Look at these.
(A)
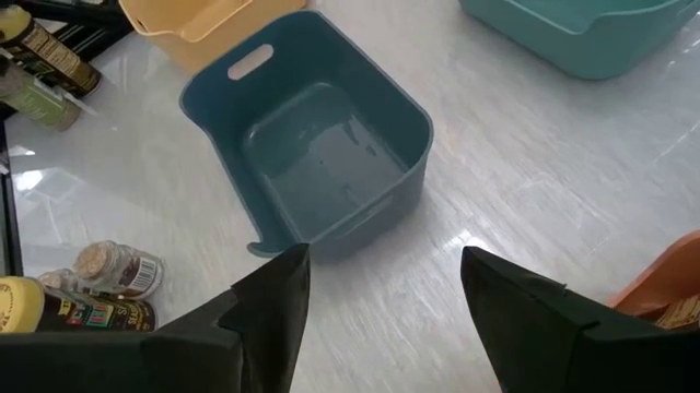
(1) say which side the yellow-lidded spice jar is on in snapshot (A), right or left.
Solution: left
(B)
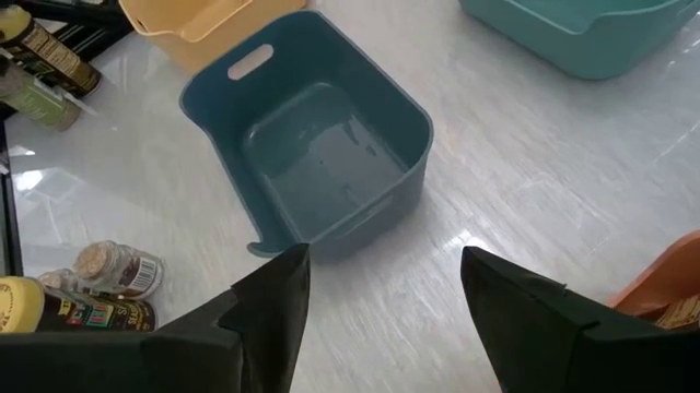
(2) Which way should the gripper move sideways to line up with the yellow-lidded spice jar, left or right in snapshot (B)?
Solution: left
